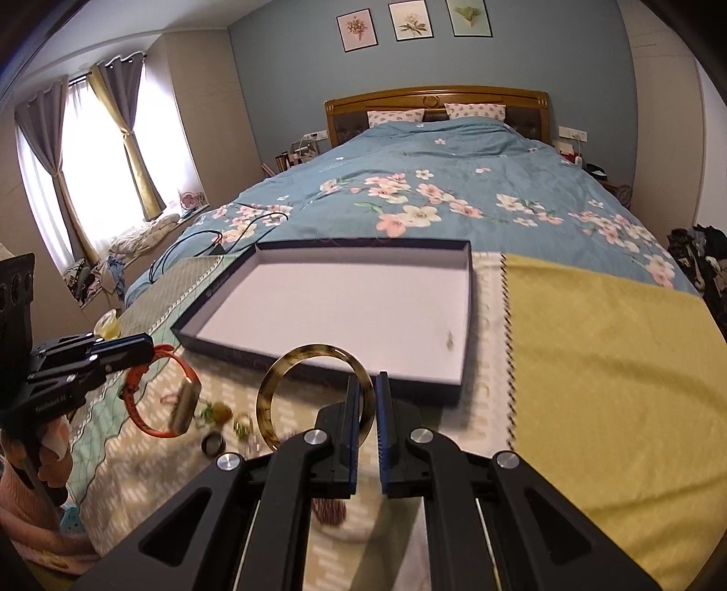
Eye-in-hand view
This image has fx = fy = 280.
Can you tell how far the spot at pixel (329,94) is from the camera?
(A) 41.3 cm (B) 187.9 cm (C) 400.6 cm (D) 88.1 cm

B

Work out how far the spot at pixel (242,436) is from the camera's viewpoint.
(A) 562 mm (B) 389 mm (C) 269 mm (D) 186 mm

D

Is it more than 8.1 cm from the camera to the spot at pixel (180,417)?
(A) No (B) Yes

B

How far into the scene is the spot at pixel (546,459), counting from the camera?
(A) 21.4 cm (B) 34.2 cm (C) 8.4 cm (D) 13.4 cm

D

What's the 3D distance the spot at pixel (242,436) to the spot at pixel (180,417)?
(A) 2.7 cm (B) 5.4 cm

B

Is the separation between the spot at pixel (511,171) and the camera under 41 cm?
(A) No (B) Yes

A

